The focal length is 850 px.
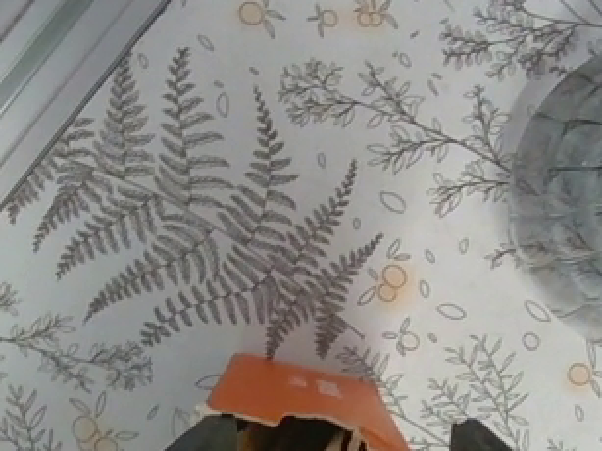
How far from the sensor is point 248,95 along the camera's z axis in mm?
309

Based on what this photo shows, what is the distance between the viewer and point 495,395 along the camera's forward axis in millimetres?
304

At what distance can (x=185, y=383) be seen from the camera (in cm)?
30.5

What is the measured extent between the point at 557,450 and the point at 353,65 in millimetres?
160

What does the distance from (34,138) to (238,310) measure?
95 millimetres

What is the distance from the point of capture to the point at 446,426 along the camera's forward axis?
0.996ft

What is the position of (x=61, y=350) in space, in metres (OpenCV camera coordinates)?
(-0.086, 0.045, 0.306)

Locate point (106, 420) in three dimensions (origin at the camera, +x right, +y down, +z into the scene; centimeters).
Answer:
(-7.0, 7.1, 30.5)

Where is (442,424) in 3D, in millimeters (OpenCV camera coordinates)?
(52, 74, 304)

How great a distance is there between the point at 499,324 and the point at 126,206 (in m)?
0.141

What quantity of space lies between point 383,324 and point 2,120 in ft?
0.515

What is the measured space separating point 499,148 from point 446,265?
0.047 metres

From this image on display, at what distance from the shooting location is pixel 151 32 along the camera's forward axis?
1.019 feet

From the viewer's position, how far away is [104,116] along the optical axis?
309 mm

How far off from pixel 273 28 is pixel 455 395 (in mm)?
147

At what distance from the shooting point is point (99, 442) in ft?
0.999

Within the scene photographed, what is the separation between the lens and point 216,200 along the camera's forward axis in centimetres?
30.8

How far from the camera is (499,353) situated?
11.98 inches
